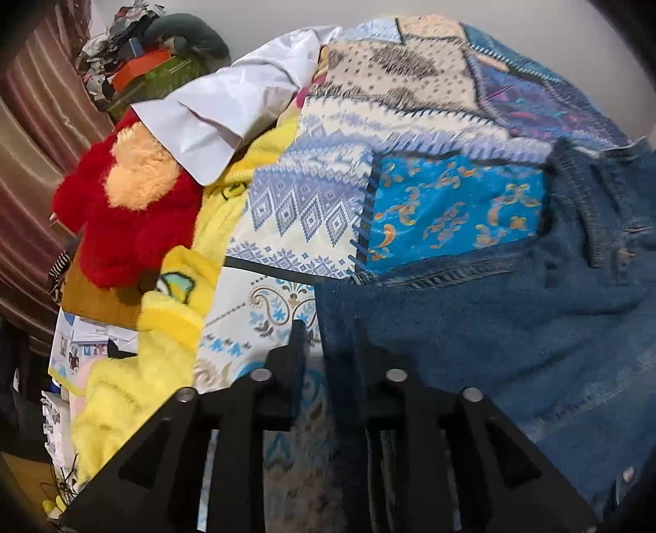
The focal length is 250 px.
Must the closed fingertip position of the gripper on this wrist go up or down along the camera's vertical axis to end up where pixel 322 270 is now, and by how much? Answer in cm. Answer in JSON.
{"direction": "up", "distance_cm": 3.1}

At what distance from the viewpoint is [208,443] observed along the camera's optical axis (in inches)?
2.45

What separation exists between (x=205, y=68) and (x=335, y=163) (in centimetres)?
143.9

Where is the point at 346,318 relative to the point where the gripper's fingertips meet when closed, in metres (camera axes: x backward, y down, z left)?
(-0.003, -0.005, -0.010)

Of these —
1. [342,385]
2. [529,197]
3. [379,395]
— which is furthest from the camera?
[529,197]

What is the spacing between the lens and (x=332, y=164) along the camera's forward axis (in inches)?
6.92

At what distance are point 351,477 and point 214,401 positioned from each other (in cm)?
8.2

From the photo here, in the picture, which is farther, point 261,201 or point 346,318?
point 261,201

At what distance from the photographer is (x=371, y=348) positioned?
0.10 m

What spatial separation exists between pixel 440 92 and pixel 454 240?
242mm

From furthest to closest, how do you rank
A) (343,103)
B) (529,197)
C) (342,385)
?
(343,103) → (529,197) → (342,385)

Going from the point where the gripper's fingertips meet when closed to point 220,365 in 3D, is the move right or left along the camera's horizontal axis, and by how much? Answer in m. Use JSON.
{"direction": "left", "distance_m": 0.054}

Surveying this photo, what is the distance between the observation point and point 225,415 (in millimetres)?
60

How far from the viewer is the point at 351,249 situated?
16.4 centimetres

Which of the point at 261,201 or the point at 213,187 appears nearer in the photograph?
the point at 261,201

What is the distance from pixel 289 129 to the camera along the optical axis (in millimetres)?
230

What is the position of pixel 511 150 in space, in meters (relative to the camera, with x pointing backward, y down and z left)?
(-0.164, -0.102, -0.164)

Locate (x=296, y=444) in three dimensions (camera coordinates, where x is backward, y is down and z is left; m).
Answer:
(-0.100, 0.088, 0.016)

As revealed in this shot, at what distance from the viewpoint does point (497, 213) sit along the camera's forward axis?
6.42 inches

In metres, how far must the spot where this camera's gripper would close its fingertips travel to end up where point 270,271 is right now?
0.05

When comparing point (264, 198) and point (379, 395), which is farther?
point (264, 198)

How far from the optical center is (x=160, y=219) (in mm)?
226

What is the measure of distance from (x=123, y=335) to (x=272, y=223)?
281mm

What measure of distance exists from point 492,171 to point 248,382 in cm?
21.8

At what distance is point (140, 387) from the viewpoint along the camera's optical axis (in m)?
0.11

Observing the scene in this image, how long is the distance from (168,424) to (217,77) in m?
0.45

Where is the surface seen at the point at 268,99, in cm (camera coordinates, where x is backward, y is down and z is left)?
(-29.1, -22.9, 8.4)
